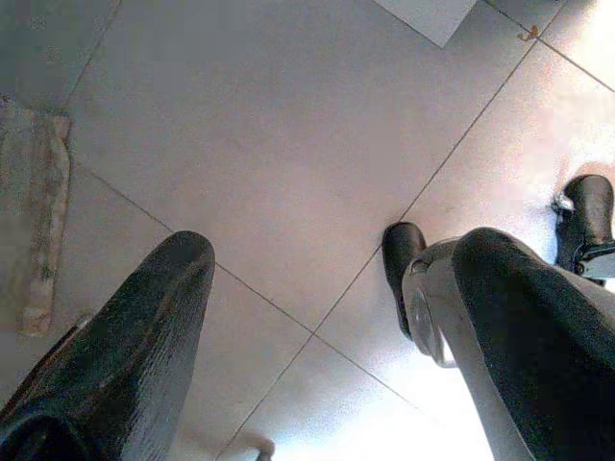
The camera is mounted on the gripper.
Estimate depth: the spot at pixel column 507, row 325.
About 3.1 in from the camera.

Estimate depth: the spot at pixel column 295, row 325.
About 25.1 in from the camera.

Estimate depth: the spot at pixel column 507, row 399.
About 3.2 in from the camera.

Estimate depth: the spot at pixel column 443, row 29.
About 21.0 in from the camera.

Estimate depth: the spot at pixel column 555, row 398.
About 2.6 in from the camera.

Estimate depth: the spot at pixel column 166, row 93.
About 24.8 in from the camera.

